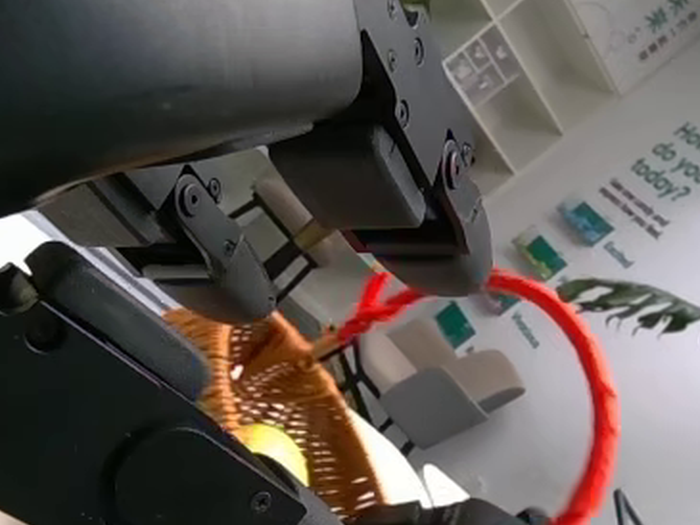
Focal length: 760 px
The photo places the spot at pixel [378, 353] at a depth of 3.21 metres.
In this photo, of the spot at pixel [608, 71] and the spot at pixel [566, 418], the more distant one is the spot at pixel [608, 71].
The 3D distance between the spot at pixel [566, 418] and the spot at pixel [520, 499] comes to 0.39 metres.
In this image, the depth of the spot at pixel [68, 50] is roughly 0.06 metres.
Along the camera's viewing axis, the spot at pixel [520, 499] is 3.05 metres out.
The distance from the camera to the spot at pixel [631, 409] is 3.00 metres.
